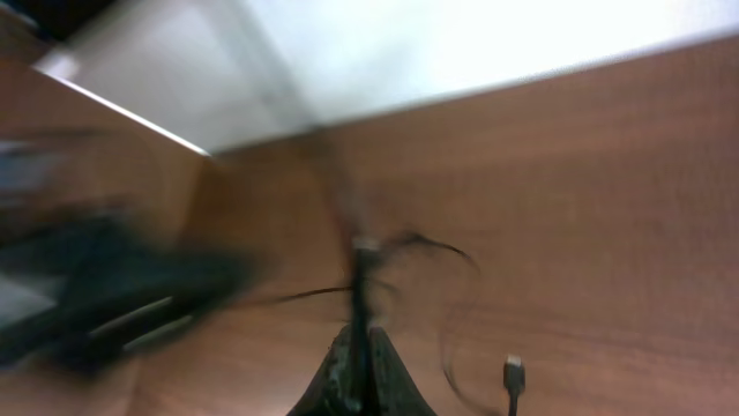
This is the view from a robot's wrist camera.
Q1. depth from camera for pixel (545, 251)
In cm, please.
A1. about 51.4 centimetres

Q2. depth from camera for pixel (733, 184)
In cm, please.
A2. about 43.2 centimetres

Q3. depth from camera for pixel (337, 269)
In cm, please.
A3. about 69.4 centimetres

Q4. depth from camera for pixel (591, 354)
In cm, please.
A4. about 44.6 centimetres

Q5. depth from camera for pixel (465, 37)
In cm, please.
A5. about 56.3 centimetres

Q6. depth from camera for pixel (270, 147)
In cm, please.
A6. about 94.4 centimetres

